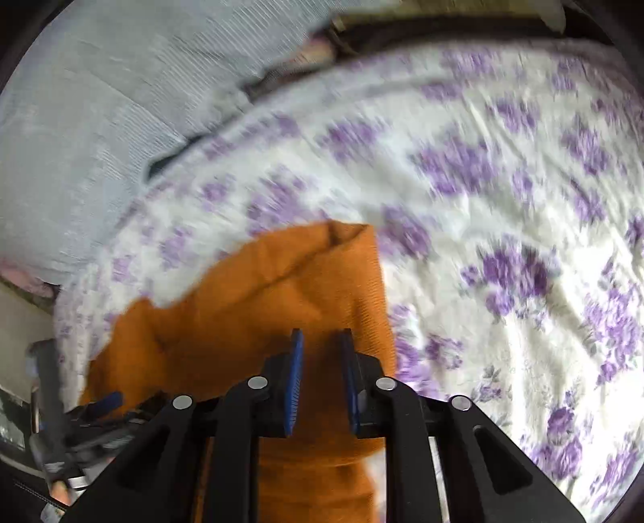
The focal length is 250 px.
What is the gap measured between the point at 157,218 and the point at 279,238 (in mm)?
278

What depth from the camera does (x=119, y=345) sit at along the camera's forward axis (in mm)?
193

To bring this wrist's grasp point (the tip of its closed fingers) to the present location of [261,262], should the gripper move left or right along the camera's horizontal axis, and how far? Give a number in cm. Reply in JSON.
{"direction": "left", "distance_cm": 3.9}

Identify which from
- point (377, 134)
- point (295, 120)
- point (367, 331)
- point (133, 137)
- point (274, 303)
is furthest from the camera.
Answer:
point (133, 137)

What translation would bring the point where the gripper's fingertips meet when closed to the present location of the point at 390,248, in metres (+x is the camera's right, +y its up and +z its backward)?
(0.040, 0.053, -0.021)

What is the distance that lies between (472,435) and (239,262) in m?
0.15

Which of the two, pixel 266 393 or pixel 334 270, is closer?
pixel 266 393

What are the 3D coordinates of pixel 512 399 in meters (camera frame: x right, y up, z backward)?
(0.092, -0.060, -0.083)

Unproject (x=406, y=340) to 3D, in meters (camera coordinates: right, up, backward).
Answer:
(0.045, -0.036, -0.127)

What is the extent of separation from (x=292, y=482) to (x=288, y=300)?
109mm

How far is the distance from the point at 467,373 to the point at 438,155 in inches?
5.88

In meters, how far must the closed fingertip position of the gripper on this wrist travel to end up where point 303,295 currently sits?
0.03

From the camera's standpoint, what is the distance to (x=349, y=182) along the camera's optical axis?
18.1 centimetres

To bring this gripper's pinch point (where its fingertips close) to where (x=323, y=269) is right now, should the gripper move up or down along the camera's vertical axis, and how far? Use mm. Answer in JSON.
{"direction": "up", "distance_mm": 39}

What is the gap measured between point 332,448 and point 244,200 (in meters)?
0.22

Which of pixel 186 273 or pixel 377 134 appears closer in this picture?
pixel 377 134

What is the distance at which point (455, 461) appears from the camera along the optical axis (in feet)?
0.16

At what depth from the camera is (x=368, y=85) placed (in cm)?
18.4

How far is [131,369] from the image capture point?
177mm

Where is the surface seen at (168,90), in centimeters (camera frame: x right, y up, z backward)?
(-26.8, 31.8, -27.4)

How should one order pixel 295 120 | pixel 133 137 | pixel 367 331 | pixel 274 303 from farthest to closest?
pixel 133 137
pixel 295 120
pixel 274 303
pixel 367 331

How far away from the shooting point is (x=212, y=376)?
0.505 ft

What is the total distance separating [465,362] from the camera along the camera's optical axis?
0.11 meters

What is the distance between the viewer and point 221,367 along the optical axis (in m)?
0.15

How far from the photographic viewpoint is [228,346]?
0.502 ft

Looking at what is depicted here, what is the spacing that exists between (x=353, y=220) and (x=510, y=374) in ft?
0.46
